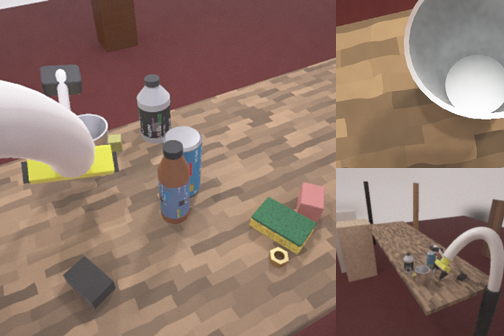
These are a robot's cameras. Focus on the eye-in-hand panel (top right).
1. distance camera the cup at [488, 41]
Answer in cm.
roughly 20.4 cm
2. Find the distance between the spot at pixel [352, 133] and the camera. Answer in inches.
roughly 9.1 in
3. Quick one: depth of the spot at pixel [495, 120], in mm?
roughly 209 mm
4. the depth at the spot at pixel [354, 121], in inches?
roughly 9.2 in
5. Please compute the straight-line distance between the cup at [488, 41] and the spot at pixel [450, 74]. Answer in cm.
roughly 4.4 cm
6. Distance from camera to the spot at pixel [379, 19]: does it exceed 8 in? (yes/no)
yes
